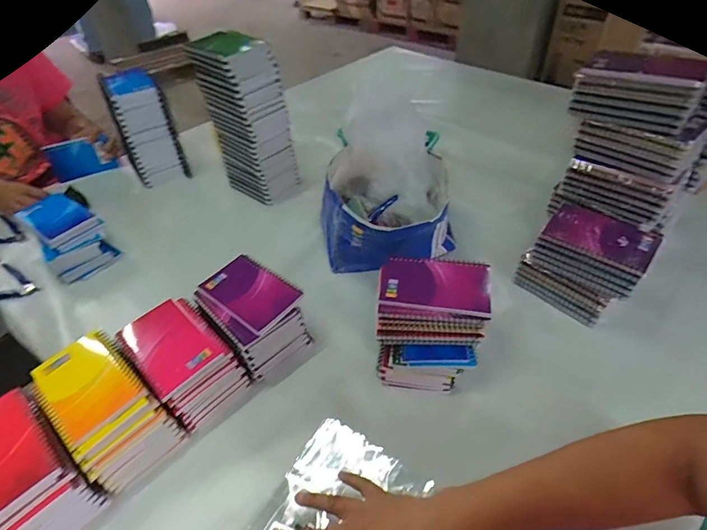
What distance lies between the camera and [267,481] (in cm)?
47.8

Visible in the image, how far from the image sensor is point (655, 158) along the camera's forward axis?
1.766ft

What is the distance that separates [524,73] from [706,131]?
2.970ft

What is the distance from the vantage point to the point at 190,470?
1.606ft

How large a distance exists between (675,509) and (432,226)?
0.392m

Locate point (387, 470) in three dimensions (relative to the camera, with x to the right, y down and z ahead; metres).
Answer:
(0.038, 0.227, 0.465)

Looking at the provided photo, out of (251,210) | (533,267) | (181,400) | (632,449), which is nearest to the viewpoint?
(632,449)

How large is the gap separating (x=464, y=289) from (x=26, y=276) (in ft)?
2.484

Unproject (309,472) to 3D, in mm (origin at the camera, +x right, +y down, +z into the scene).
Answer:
(-49, 231, 469)

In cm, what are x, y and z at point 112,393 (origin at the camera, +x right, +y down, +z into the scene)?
(-29.4, 15.7, 51.2)

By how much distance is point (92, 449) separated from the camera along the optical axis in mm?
436

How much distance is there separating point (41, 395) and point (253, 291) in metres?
0.261

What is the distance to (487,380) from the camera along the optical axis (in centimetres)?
54.6

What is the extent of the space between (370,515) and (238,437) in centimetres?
22.6

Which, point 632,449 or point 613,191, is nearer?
point 632,449

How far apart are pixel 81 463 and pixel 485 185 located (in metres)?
0.736

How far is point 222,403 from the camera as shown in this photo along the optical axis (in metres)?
0.533

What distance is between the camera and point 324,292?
73.0cm

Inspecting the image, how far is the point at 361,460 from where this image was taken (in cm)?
47.5

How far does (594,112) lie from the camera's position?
56.9 centimetres

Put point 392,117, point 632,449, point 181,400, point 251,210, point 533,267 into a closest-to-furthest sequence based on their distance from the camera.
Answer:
point 632,449 < point 181,400 < point 533,267 < point 392,117 < point 251,210

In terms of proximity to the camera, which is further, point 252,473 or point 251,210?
point 251,210

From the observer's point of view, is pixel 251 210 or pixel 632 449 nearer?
pixel 632 449
